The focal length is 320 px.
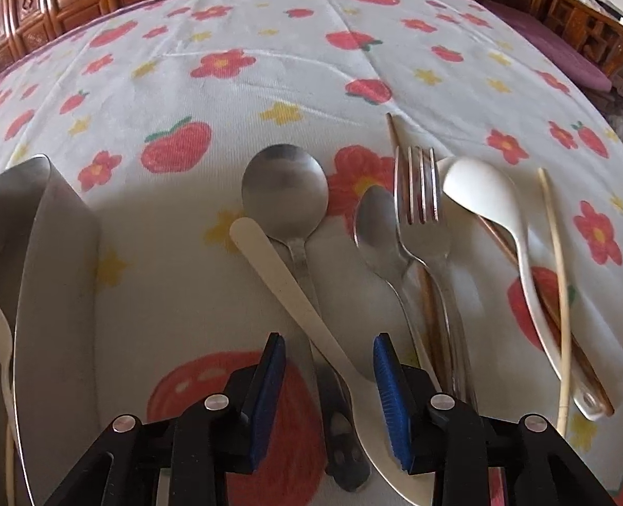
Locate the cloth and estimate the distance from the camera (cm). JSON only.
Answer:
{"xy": [280, 69], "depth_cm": 22.6}

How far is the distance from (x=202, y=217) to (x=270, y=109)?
0.094 m

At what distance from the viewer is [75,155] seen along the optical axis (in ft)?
0.610

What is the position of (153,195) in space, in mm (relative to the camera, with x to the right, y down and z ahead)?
(-92, -34, 166)

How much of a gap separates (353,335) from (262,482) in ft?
0.247

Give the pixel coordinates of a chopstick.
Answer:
(10, 449)

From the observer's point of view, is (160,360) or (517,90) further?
(517,90)

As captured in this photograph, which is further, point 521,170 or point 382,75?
point 382,75

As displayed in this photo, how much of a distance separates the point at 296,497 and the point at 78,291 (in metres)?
0.134

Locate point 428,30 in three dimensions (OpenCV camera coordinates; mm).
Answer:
(133, -266, 288)

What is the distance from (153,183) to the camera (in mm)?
170

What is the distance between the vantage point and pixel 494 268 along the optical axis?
147 mm

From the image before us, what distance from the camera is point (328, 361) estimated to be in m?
0.127

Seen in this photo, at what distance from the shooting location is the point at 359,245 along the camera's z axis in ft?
0.479

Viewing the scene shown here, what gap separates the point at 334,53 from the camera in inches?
9.49

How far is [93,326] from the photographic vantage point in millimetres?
129

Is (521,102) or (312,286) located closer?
(312,286)

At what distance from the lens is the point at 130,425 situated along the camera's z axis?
66 mm

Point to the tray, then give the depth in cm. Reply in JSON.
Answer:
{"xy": [58, 274], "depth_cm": 10.6}

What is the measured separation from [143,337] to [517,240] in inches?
7.45
